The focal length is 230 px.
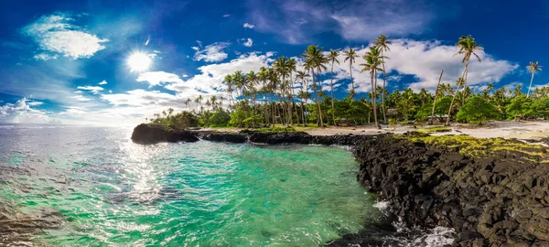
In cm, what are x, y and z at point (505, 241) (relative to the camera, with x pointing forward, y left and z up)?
(558, -558, -284)

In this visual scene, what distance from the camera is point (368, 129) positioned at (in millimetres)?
49969

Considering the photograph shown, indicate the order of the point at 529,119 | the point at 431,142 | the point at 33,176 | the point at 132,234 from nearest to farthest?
the point at 132,234 < the point at 33,176 < the point at 431,142 < the point at 529,119

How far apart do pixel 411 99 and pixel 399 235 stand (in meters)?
73.6

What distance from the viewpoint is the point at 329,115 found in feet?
217

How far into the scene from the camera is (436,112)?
55562 mm

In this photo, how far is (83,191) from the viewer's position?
1281 cm

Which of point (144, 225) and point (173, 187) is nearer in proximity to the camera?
point (144, 225)

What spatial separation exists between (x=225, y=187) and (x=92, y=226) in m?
6.59

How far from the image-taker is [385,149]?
19.2 m

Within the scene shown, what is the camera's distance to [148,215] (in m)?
9.65

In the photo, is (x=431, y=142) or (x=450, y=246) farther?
(x=431, y=142)

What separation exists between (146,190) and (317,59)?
46.6 m

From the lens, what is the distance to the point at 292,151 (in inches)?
1136

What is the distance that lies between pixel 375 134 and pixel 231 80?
176 feet

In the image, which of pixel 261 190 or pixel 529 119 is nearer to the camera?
pixel 261 190

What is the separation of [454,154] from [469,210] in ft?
23.4

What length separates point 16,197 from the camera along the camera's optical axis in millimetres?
11320

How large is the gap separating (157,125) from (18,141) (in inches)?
955

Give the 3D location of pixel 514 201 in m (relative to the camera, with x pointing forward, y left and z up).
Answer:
(7.18, -7.46, -2.43)

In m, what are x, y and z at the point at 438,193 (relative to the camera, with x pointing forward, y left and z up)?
(9.80, -6.96, -2.97)

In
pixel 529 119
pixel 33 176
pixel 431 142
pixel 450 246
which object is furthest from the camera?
pixel 529 119

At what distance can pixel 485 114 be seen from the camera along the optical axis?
39.1 m
